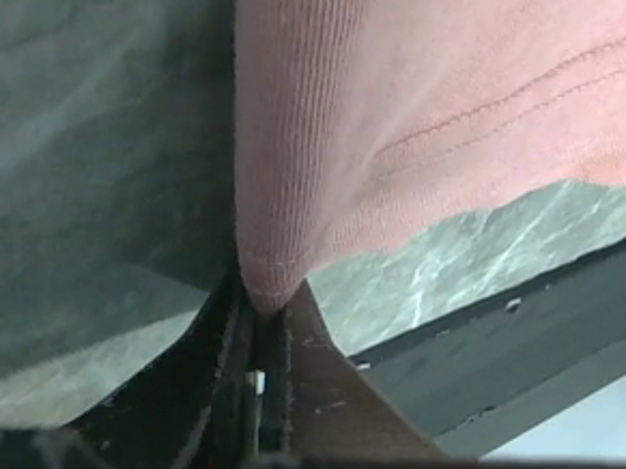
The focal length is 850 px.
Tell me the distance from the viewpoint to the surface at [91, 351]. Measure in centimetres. 14.2 cm
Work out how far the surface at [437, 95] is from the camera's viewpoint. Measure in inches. 5.4 in
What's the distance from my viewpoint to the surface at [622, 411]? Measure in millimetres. 437 mm
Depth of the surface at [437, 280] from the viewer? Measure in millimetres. 198 mm
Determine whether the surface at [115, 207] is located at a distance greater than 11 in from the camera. no
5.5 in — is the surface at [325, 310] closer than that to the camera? no
